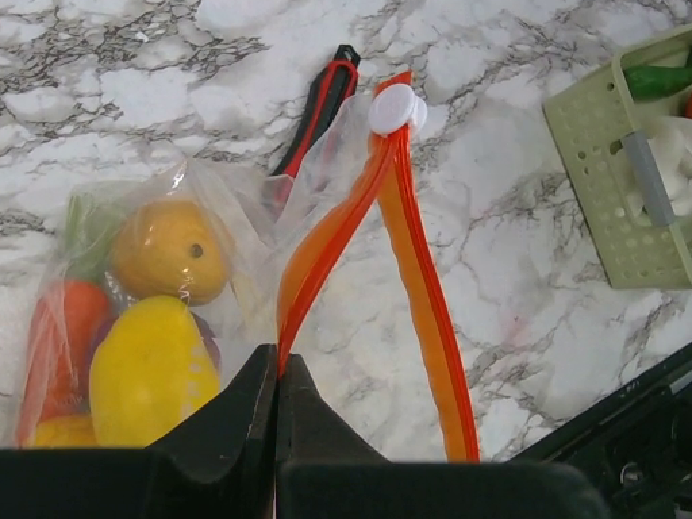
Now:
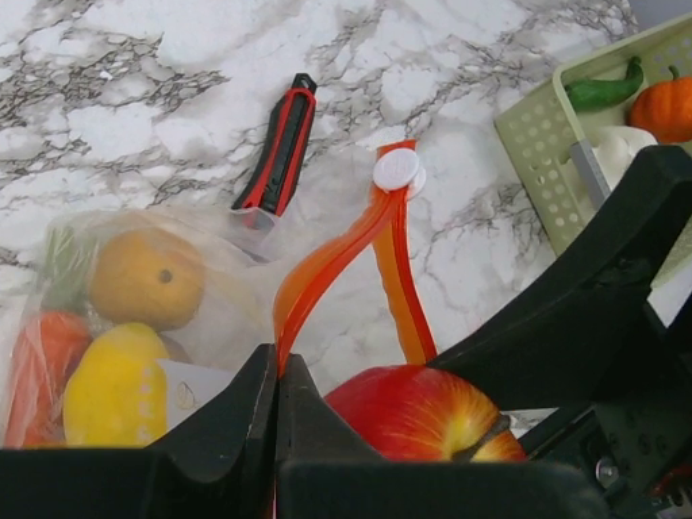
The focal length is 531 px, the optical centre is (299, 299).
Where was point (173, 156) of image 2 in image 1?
[207, 125]
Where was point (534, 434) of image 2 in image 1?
[559, 434]
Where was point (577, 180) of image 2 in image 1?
[627, 172]
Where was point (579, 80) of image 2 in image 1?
[636, 65]
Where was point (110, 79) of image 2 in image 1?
[145, 41]
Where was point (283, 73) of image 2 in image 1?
[325, 43]
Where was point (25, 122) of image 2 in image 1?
[56, 82]
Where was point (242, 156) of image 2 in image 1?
[278, 129]
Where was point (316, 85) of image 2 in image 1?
[360, 58]
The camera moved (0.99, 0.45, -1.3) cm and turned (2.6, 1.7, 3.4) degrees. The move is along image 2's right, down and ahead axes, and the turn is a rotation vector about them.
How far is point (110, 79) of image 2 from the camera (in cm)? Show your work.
Match in image 1: (145, 41)
Lens distortion: small
Corrected for the turn = (145, 41) rotated by (-2.6, -1.7, -3.4) degrees = (117, 78)
Disparity in x = 117 - 110 = 7 px, too small to triangulate
Depth ≈ 37.5 cm
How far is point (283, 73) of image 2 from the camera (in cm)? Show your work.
Match in image 1: (325, 43)
Lens distortion: small
Corrected for the turn = (325, 43) rotated by (-2.6, -1.7, -3.4) degrees = (295, 72)
Disparity in x = 295 - 283 = 12 px
Pixels from centre = 295 - 299 = -4 px
Depth = (focal length * move right - pixels from centre * move ahead) / disparity = (531 * 0.99 - (-4) * (-1.3)) / 12 = (525.69 - 5.2) / 12 = 520.49 / 12 = 43.4 cm
